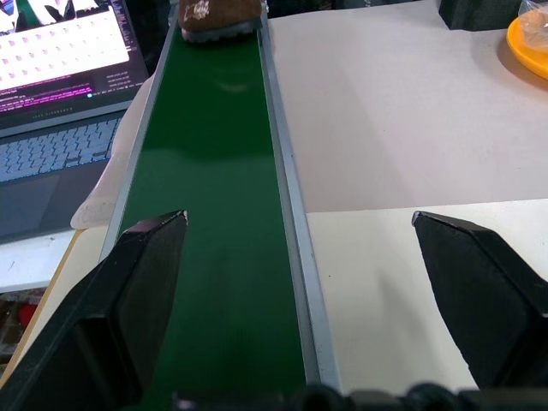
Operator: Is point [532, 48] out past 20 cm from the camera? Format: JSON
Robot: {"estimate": true}
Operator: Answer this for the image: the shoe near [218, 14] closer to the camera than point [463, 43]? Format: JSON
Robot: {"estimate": true}
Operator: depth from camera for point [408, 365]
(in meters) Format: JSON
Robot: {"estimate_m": 0.156}
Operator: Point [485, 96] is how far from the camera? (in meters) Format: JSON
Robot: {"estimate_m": 0.297}
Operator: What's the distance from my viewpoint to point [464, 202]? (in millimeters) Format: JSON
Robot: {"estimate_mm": 221}
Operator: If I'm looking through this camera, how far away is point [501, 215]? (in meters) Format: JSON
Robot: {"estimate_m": 0.208}
